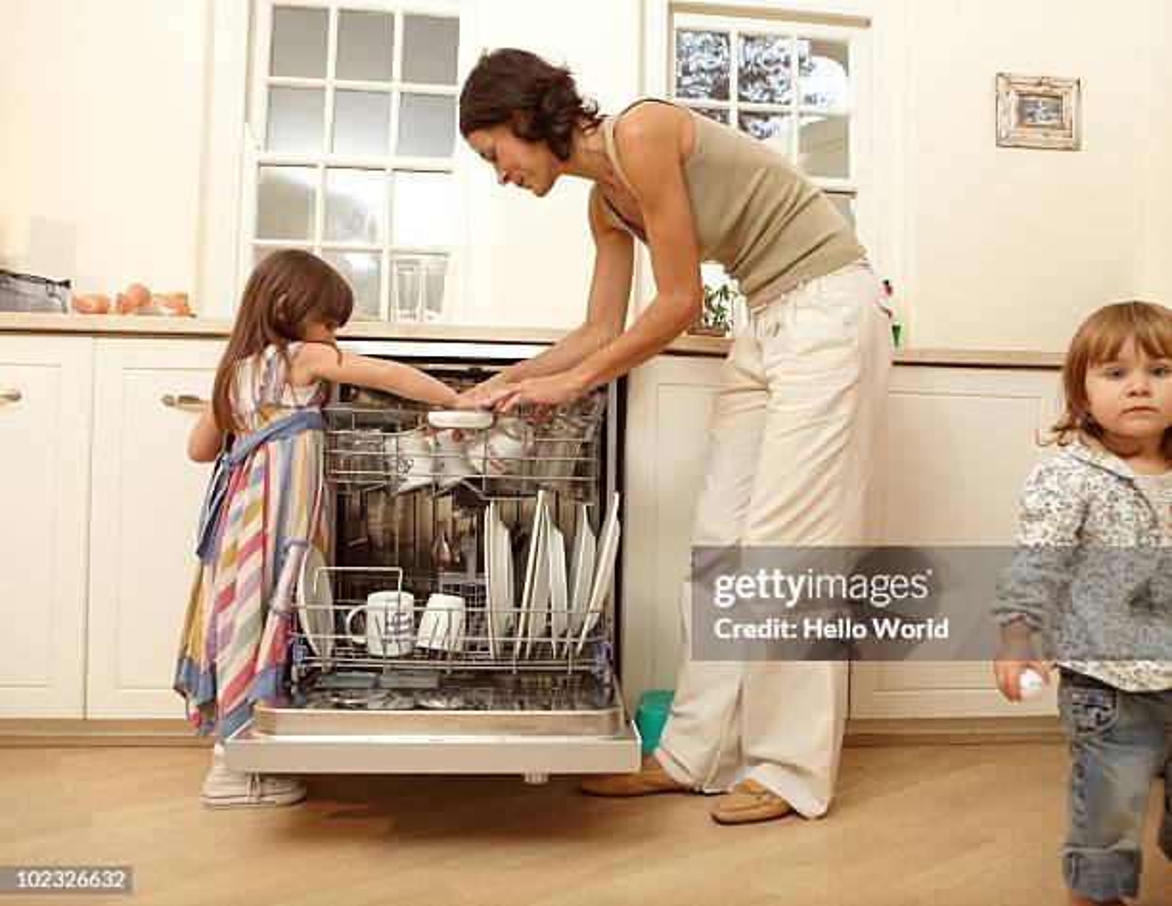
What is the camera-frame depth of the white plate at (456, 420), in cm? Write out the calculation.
Edges: (426, 418), (495, 421)
Physical span across the line of sight ~ 11.2 cm
Span in pixels = sqrt((495 - 426)**2 + (421 - 418)**2) = 69 px
Focal length ~ 940 px
Distance from the camera = focal length * physical span / span in pixels = 940 * 11.2 / 69 = 152.6 cm
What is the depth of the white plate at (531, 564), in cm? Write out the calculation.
Edges: (542, 492), (521, 657)
Physical span across the line of sight ~ 27.4 cm
Span in pixels = sqrt((542 - 521)**2 + (657 - 492)**2) = 166 px
Distance from the camera = focal length * physical span / span in pixels = 940 * 27.4 / 166 = 155.2 cm
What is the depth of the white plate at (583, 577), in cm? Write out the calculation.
Edges: (585, 505), (573, 635)
Physical span across the line of sight ~ 22.8 cm
Span in pixels = sqrt((585 - 573)**2 + (635 - 505)**2) = 131 px
Distance from the camera = focal length * physical span / span in pixels = 940 * 22.8 / 131 = 163.6 cm
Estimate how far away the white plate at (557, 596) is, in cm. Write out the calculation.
Edges: (551, 523), (557, 651)
Physical span across the line of sight ~ 22.0 cm
Span in pixels = sqrt((557 - 551)**2 + (651 - 523)**2) = 128 px
Distance from the camera = focal length * physical span / span in pixels = 940 * 22.0 / 128 = 161.6 cm
